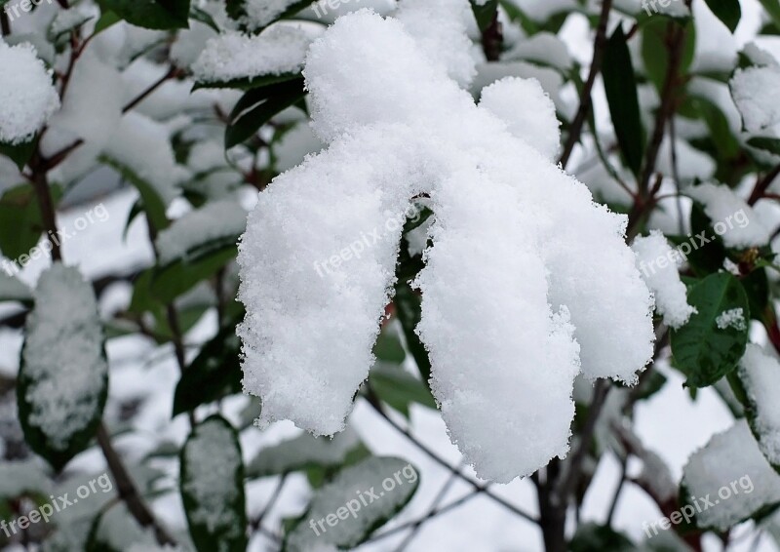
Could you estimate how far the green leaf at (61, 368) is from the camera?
51.2 centimetres
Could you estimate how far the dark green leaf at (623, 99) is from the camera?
50.4 centimetres
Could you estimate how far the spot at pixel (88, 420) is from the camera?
50.2 centimetres
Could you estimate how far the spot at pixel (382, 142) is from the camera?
35.6 centimetres
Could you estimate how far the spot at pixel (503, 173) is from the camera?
35.1 centimetres
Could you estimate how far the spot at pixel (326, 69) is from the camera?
37.4 centimetres
